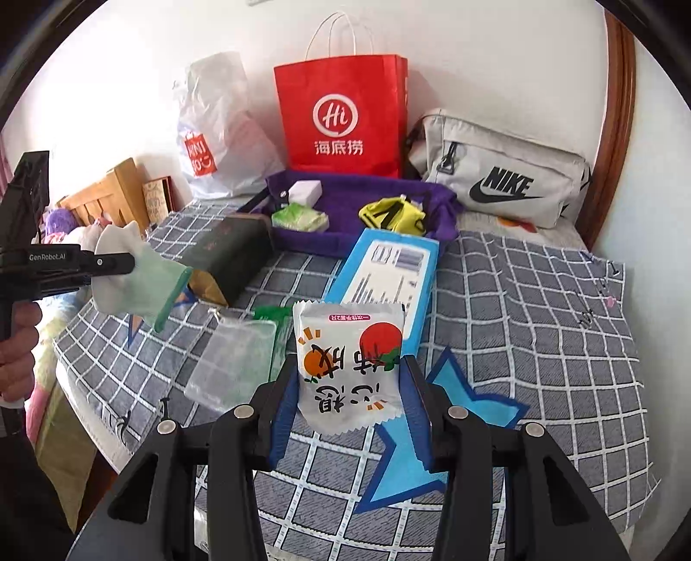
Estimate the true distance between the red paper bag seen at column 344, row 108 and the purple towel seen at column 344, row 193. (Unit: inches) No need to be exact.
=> approx 7in
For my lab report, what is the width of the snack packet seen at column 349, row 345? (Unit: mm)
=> I'd estimate 43mm.
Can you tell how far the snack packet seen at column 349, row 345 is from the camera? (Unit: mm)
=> 107mm.
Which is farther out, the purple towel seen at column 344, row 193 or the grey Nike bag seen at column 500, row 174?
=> The purple towel is the farther one.
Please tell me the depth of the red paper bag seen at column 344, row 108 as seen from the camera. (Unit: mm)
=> Looks like 386mm.
